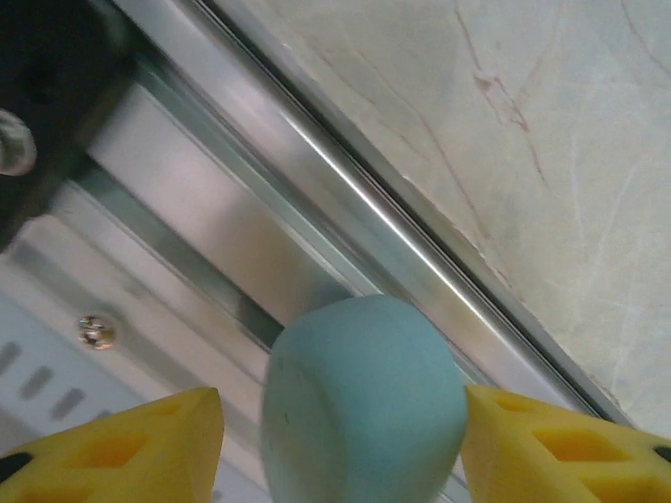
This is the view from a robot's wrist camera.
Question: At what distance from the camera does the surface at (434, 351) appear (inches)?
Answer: approx. 3.2 inches

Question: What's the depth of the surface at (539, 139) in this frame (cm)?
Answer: approx. 8.2 centimetres

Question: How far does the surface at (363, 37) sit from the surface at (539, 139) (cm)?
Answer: approx. 4.0 centimetres

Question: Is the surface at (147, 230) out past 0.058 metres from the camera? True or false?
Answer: true

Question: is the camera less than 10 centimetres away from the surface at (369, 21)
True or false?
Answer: true

